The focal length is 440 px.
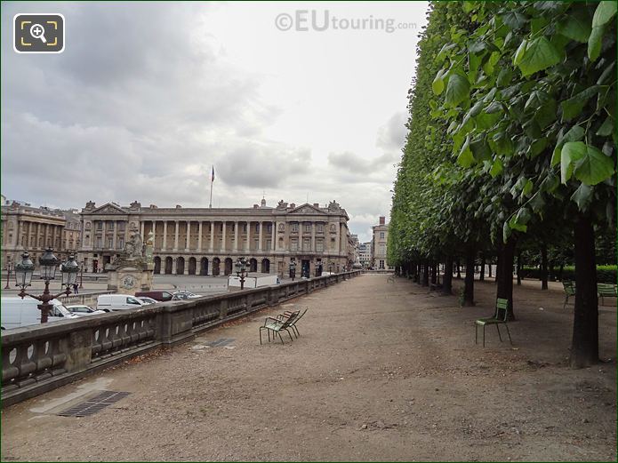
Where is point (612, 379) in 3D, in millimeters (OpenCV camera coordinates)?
(4804, 2339, 7016)

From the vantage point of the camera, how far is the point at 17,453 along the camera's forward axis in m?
4.49

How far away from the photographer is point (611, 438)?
16.0 feet

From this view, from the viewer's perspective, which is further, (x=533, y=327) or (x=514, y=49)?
(x=533, y=327)

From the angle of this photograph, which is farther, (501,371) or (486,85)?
(501,371)

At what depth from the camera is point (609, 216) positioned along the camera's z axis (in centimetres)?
438

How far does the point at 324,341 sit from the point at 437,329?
3.90m

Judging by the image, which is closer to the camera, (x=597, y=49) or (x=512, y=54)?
(x=597, y=49)

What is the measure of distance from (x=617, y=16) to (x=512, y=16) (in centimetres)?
60

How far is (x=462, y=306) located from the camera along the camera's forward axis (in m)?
19.3

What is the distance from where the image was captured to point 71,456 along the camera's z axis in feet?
14.6

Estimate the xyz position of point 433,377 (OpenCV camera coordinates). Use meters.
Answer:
(2.17, 2.54, 7.73)

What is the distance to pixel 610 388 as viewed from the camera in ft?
21.6

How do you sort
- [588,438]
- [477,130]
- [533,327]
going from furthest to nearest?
[533,327] > [588,438] > [477,130]

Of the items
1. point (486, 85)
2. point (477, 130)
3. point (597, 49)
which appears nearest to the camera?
point (597, 49)

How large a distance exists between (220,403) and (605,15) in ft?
19.8

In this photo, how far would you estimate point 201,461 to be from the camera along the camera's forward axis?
4363 millimetres

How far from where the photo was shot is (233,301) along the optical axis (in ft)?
52.9

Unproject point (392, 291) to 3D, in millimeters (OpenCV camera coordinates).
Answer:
(6442, 4660, 34125)

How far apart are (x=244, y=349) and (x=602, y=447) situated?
7.50m

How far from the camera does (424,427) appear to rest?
530 centimetres

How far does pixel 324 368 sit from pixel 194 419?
3.52 metres

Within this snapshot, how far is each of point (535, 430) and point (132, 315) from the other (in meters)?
7.54
